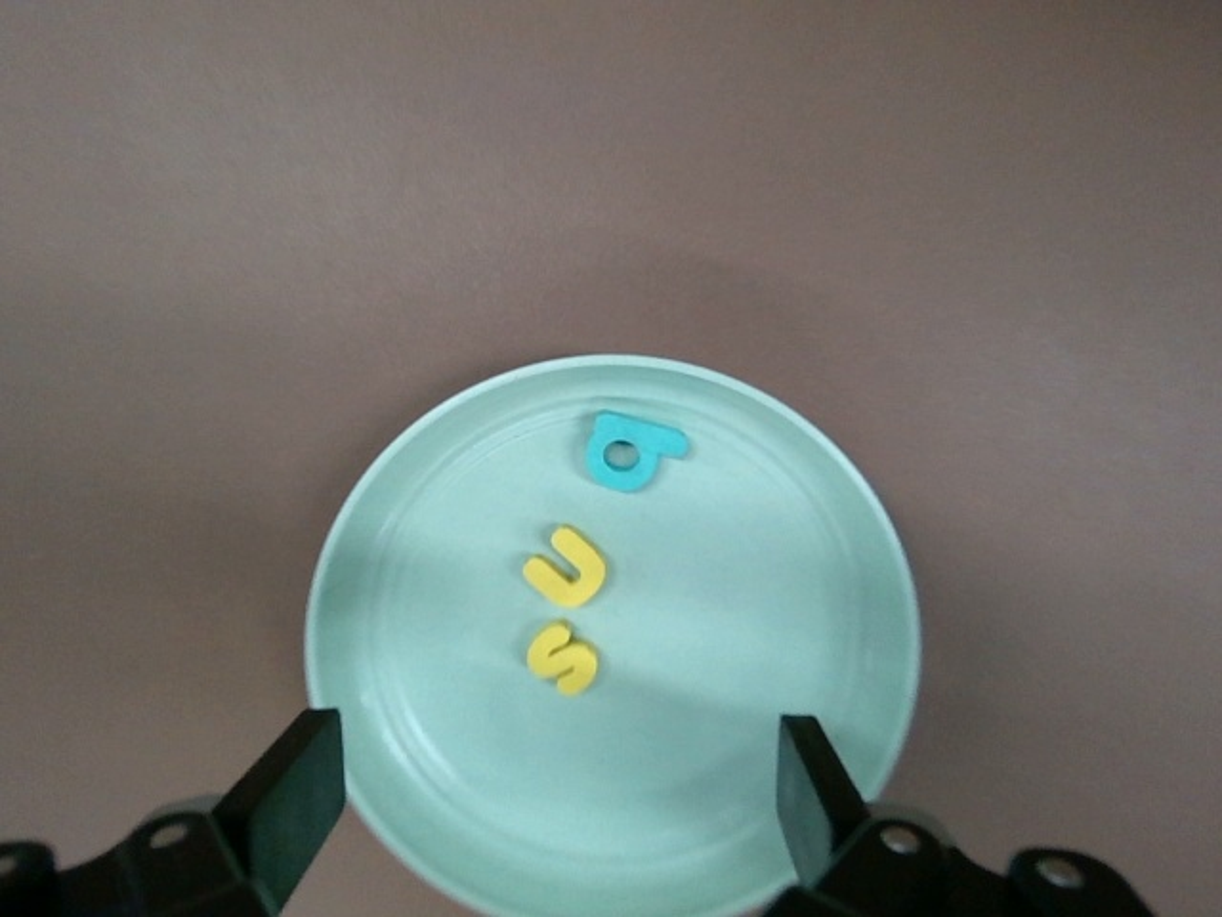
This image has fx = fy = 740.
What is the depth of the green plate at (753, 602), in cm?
23.9
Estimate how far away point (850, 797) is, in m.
0.12
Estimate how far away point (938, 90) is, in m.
0.24
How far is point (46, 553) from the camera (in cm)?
26.4
